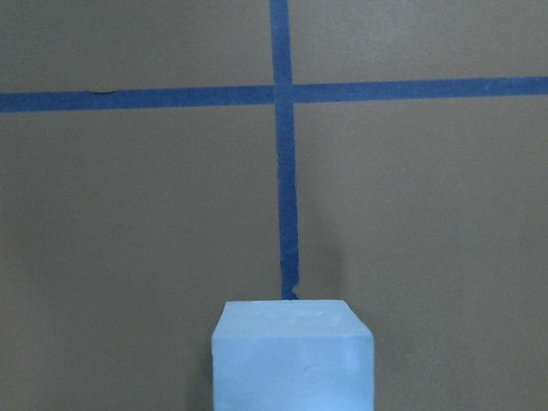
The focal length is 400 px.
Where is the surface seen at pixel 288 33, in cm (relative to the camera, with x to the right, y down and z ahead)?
(0.8, -9.1, 21.0)

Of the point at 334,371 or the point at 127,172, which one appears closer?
the point at 334,371

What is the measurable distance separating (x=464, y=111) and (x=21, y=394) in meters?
0.275

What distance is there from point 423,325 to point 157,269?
0.469 ft

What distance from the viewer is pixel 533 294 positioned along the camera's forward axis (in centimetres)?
20.9

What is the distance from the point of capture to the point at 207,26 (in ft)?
0.686

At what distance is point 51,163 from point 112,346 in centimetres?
10.1

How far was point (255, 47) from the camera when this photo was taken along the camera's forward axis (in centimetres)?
20.9

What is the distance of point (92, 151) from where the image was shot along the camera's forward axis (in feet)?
0.678

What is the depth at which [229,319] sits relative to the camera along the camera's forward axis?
166 mm

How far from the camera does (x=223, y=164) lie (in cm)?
20.8

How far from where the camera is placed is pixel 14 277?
20.4 cm

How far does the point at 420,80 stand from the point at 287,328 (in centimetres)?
14.7

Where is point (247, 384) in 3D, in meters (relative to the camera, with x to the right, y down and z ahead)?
(-0.010, 0.065, 0.143)

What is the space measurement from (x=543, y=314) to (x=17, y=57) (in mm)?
310

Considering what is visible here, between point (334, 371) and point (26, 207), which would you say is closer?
point (334, 371)

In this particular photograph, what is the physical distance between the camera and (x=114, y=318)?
0.672 feet

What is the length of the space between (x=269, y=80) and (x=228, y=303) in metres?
0.118

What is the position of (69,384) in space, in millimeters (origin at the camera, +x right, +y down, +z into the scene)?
(-106, 93, 204)

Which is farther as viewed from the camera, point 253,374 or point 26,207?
point 26,207

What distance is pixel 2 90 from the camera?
0.207m
